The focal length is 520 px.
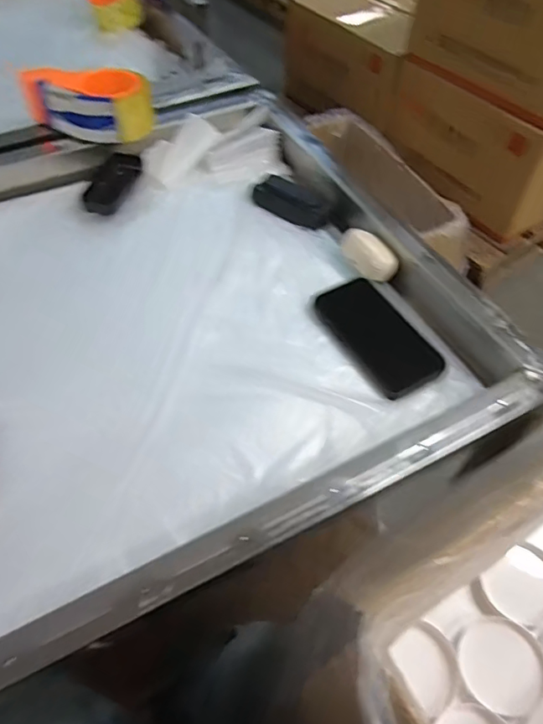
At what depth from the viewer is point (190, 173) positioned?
71.5 cm

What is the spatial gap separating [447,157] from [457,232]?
0.390 metres

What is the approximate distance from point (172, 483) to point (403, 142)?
1.522 metres

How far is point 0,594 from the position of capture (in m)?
0.390

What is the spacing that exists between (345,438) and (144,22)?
0.998 meters

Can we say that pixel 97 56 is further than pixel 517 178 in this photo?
No

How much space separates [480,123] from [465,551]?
135.9cm

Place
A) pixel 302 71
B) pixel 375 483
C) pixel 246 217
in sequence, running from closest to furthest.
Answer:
1. pixel 375 483
2. pixel 246 217
3. pixel 302 71

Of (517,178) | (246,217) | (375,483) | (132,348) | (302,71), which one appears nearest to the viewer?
(375,483)

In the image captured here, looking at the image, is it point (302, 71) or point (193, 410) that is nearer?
point (193, 410)

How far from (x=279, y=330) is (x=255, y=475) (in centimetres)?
16.6

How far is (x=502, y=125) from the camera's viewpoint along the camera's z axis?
4.444ft

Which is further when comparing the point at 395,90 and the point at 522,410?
the point at 395,90

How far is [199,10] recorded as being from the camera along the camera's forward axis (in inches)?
53.74

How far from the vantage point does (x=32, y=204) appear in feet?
2.181

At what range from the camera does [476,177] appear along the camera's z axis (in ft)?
4.844

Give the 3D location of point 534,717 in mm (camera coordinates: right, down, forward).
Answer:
(230, 312, 456)

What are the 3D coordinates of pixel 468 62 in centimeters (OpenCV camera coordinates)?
(50.6, -76.8, 133.6)

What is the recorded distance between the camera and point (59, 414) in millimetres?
482

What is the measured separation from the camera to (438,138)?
149.7 cm

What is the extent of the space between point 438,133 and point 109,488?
1440 mm

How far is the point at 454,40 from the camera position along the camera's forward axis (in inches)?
52.38

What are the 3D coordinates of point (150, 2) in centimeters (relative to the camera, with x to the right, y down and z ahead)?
(-23.8, -70.6, 102.4)
